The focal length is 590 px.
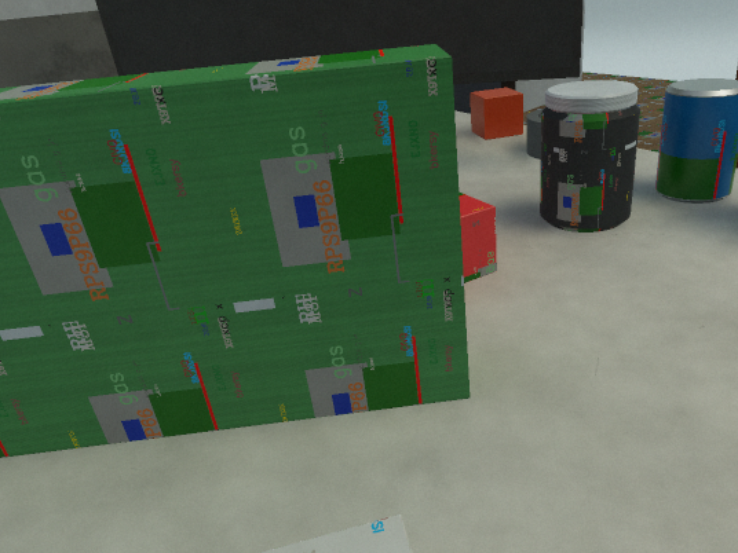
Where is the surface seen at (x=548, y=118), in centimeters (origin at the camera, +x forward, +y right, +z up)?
(52.2, 16.2, 14.2)

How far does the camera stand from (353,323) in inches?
12.86

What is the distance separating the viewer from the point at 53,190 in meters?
0.291

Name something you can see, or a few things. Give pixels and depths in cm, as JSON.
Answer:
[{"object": "jar", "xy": [588, 154], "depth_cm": 50.8}]

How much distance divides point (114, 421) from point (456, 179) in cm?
23.9

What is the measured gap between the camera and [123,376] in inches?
13.32

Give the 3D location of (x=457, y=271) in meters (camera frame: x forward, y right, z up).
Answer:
(0.313, 0.048, 0.003)

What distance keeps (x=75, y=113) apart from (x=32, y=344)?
0.425ft

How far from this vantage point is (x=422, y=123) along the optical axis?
279mm

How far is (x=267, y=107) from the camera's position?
10.83 inches

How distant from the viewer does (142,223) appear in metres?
0.299

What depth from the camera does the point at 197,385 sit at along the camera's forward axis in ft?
1.124

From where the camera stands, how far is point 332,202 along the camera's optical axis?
29.6 cm

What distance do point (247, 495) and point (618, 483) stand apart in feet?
0.616
